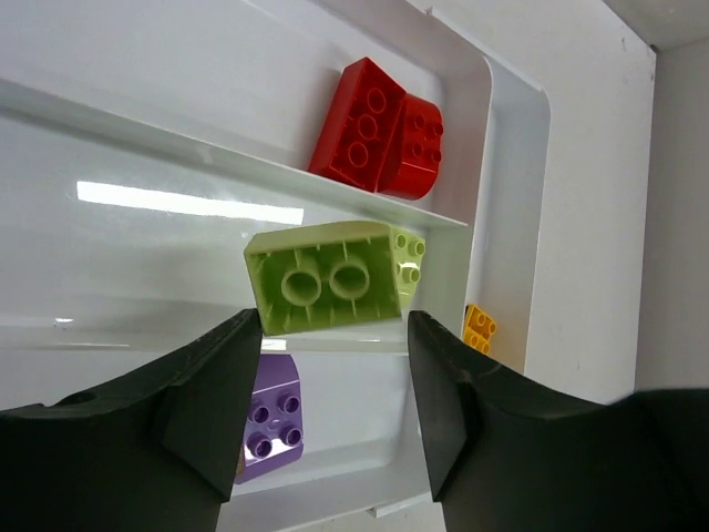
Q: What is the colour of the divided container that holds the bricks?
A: The divided container is white.
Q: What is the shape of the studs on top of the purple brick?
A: Round, like short cylinders
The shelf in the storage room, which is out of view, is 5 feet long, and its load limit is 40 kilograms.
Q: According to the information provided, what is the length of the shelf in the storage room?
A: 5 feet
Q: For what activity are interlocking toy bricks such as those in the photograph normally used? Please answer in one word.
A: Building
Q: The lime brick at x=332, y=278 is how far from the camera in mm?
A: Its depth is about 128 mm.
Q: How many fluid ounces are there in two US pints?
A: 32 fluid ounces
